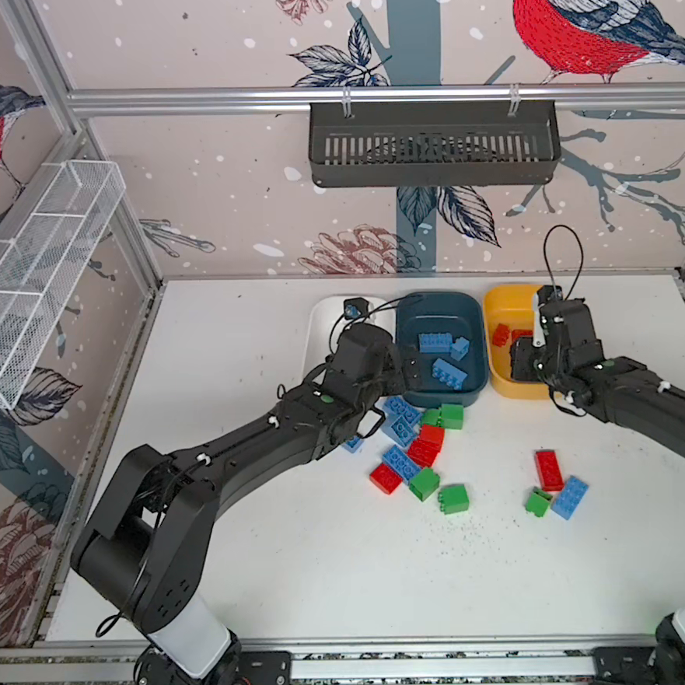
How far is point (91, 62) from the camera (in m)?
0.920
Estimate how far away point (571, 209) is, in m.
1.165
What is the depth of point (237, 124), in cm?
102.0
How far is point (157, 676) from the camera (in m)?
0.748
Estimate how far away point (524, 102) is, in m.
0.913
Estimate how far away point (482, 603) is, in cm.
82.0
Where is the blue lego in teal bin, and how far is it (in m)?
(431, 340), 1.098 m
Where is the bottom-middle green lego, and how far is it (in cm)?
(426, 481), 90.6 cm
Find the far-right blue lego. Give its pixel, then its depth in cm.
(566, 502), 89.5 cm
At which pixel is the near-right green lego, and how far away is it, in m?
(537, 501), 0.882 m
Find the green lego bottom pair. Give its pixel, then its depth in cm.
(453, 497), 89.4 cm
